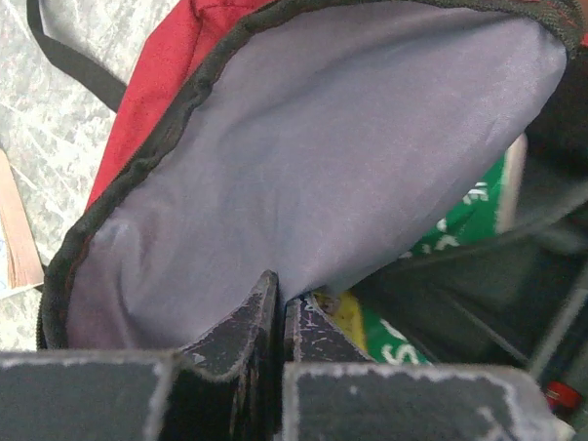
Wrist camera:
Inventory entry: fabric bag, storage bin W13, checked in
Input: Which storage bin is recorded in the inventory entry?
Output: Bin W13
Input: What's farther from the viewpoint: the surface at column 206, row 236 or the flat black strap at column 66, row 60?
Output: The flat black strap at column 66, row 60
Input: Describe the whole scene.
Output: An open fabric bag lies on a pale speckled surface, with its grey lining folded into view. Some colourful items can be seen inside it. Dark gripper fingers reach in from the bottom of the picture.
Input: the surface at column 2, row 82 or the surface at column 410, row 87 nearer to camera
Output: The surface at column 410, row 87
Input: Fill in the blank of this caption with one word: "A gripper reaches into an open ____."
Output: Bag
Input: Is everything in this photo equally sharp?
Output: No, the items at the lower right look blurry while the fabric flap is clearer.
